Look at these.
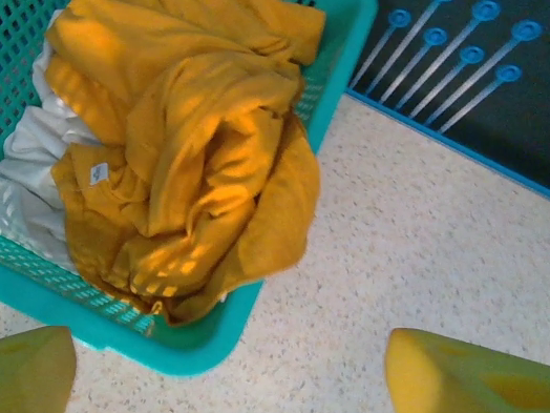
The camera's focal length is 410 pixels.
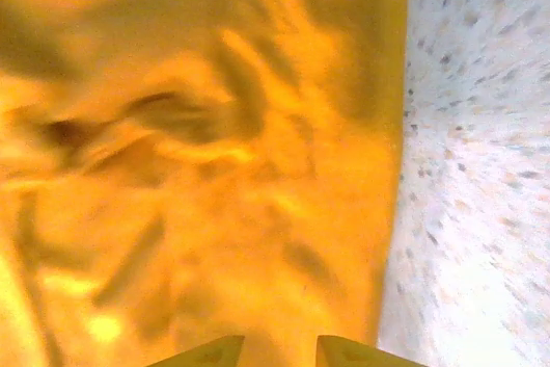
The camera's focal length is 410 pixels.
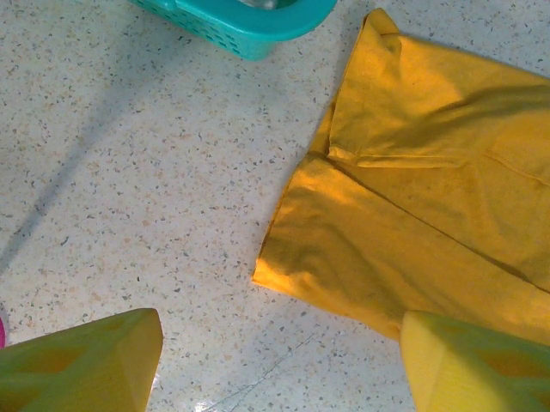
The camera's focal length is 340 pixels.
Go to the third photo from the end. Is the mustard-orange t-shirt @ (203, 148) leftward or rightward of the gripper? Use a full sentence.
Relative to my fingers, the mustard-orange t-shirt @ (203, 148) is on my left.
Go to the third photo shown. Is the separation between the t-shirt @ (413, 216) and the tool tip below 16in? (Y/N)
Y.
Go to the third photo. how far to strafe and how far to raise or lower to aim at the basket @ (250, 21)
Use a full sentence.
The gripper is lined up with the basket @ (250, 21) once it moves 0.5in to the left and 3.1in up.
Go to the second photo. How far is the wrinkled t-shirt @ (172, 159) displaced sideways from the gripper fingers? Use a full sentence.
Laterally, the wrinkled t-shirt @ (172, 159) lies away from the gripper tips by 1.5in to the left.
